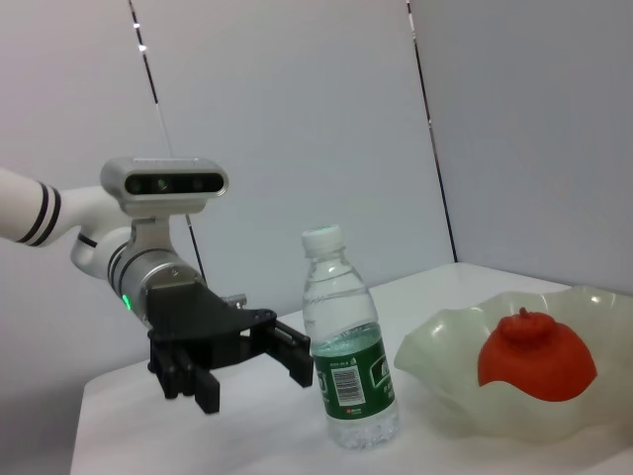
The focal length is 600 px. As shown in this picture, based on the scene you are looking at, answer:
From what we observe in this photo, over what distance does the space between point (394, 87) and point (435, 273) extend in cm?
30.1

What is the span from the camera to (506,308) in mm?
584

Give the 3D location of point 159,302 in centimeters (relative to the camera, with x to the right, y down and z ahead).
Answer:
(-11.7, 4.6, 43.0)

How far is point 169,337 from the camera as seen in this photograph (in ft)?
1.282

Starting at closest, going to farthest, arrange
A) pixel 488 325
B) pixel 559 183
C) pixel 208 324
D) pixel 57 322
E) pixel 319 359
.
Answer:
pixel 208 324
pixel 319 359
pixel 488 325
pixel 559 183
pixel 57 322

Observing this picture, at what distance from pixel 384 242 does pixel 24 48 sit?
580 mm

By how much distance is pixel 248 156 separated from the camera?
0.893 meters

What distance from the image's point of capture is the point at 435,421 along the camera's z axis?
1.643ft

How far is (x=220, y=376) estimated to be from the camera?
0.723 meters

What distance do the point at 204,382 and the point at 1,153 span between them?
1.942 feet

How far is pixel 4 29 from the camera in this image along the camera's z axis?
78.2 centimetres

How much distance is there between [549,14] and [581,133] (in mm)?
136

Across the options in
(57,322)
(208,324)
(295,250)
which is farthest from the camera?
(295,250)

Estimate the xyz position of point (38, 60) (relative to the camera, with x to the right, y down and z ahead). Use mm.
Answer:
(-376, -234, 797)

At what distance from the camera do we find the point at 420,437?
48.1 cm

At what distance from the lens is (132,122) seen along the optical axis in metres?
0.842

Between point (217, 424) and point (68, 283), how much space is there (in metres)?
0.361

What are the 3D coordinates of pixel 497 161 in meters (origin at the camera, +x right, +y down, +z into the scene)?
(0.240, -0.106, 0.831)

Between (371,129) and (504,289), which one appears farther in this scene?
(371,129)

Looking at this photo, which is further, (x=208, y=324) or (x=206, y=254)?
(x=206, y=254)

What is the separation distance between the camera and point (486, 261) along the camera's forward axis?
3.036 ft

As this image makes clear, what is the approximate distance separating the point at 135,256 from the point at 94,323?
0.411m

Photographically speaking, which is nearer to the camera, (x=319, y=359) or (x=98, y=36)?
(x=319, y=359)
